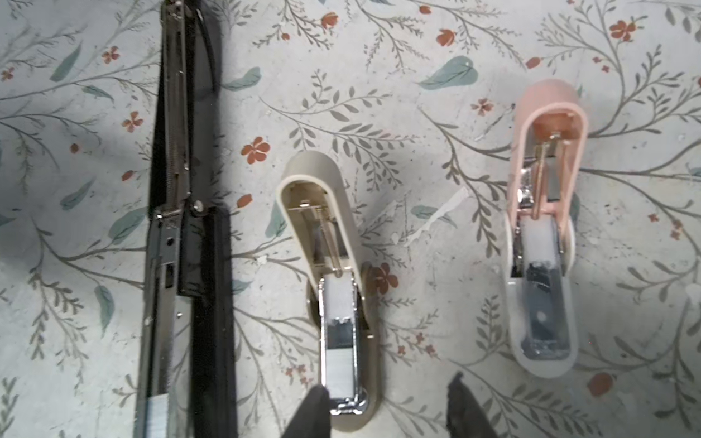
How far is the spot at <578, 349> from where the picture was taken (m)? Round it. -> I'd estimate 0.16 meters.
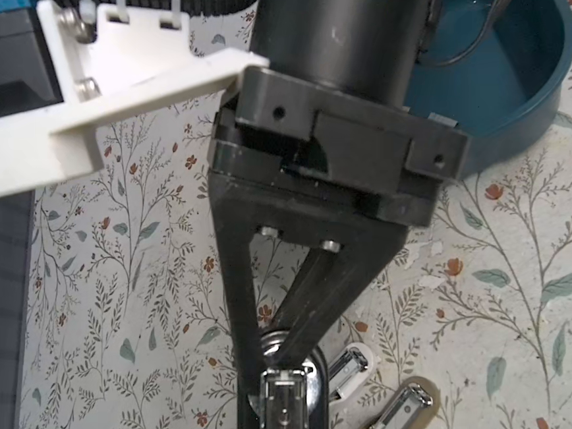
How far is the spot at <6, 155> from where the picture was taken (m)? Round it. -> I'd estimate 0.13 meters.
